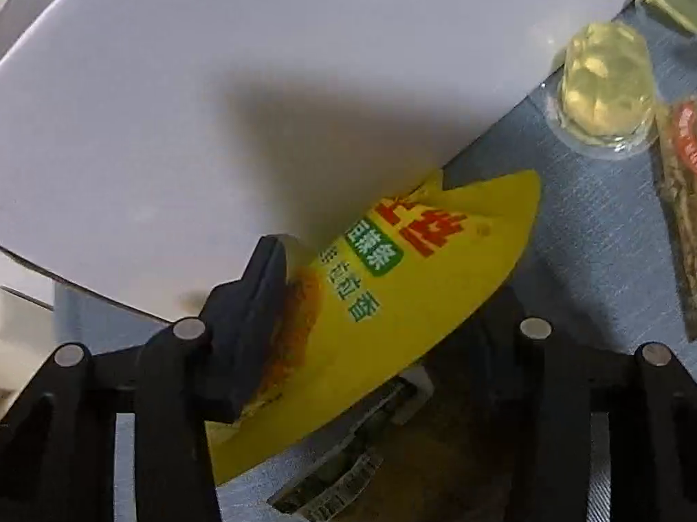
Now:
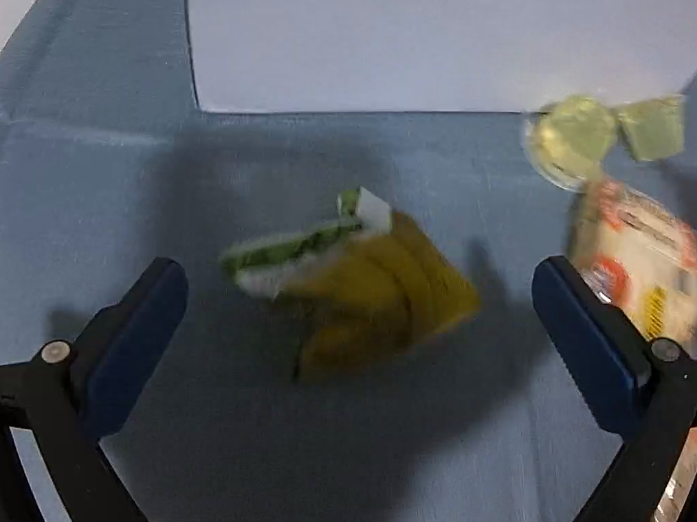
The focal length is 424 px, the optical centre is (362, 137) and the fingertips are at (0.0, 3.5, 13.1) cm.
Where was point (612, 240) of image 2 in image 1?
out of view
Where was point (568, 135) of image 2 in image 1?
[592, 91]
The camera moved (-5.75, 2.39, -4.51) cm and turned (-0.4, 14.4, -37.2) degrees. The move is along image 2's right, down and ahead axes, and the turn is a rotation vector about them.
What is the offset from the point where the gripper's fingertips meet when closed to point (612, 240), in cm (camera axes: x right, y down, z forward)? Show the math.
Same point in image 1: out of view, so can't triangulate
Estimated depth ≈ 15.1 cm
Right of the camera ≈ 10.4 cm
Down from the camera ≈ 4.3 cm
From the fingertips = (right, down, depth) - fingertips = (10.4, 4.3, 15.1) - (0.0, 3.5, 13.1) = (10.4, 0.8, 2.0) cm
Would closing now pinch that exact spot? no
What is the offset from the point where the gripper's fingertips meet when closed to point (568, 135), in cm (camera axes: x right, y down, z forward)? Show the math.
Same point in image 1: (592, 91)
Lens distortion: large, but it mostly cancels out here
With the camera's turn undone = (592, 91) rotated by (0.4, -14.4, 37.2) degrees = (459, 196)
Shift in x = 459 - 568 = -109 px
Pixels from centre = 459 - 362 = 97 px
Depth = (focal length * move right - pixels from centre * move ahead) / shift = (424 * (-5.75) - 97 * (-4.51)) / (-109) = (-2438 - (-437.47)) / (-109) = -2000.53 / (-109) = 18.4 cm
Right of the camera ≈ 9.8 cm
Down from the camera ≈ -0.1 cm
From the fingertips = (right, down, depth) - fingertips = (9.8, -0.1, 18.4) - (0.0, 3.5, 13.1) = (9.8, -3.6, 5.3) cm
Would closing now pinch that exact spot? no
